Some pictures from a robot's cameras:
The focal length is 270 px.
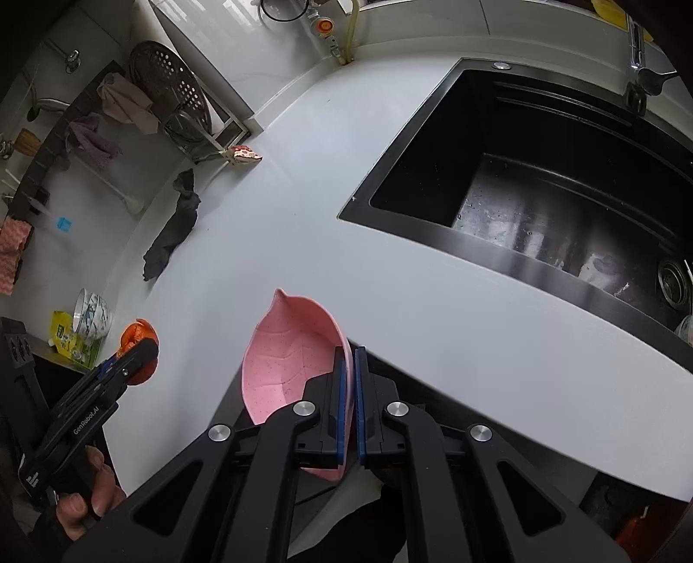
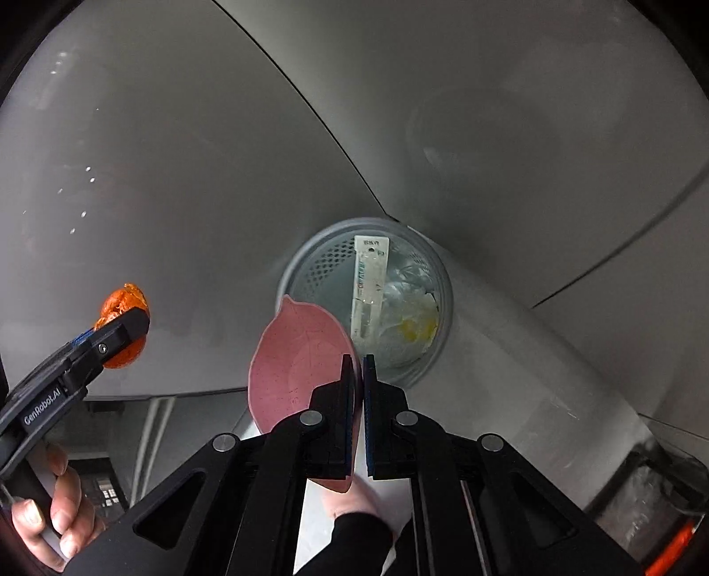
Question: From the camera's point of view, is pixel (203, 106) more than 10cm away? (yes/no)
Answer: Yes

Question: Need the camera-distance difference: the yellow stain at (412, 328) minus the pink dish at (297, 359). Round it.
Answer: I'd say 32cm.

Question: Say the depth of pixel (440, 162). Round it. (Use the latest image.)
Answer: Pixel (440, 162) sits about 23cm away.

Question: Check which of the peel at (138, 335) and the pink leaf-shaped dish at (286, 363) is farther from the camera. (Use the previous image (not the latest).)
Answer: I'd go with the peel.

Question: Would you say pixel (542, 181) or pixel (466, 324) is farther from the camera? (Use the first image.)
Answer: Pixel (542, 181) is further away.

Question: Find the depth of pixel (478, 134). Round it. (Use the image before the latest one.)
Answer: 39cm or so.

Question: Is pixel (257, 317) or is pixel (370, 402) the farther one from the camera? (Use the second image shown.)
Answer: Pixel (257, 317) lies farther out.

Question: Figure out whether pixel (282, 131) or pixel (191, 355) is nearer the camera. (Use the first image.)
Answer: It's pixel (191, 355).

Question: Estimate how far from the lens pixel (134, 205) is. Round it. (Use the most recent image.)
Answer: 18cm, roughly.

